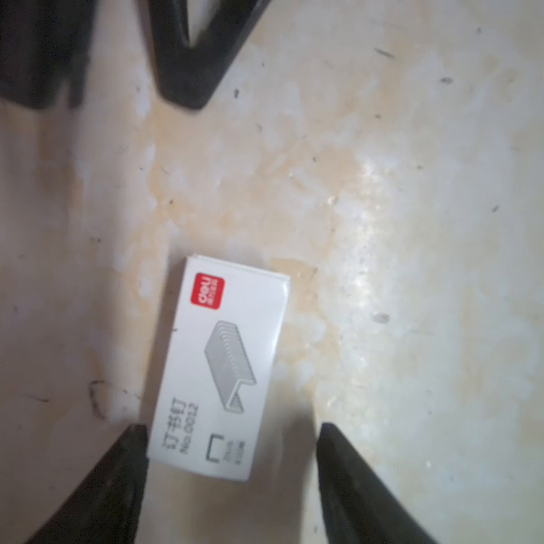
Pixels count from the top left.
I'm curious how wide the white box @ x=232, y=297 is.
To fit around the white box @ x=232, y=297, the fingers should spread 30mm.
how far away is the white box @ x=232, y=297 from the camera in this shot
The z-distance from the camera to the white box @ x=232, y=297 is 87mm.
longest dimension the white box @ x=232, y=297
Based on the photo, the length of the white box @ x=232, y=297 is estimated at 57mm.
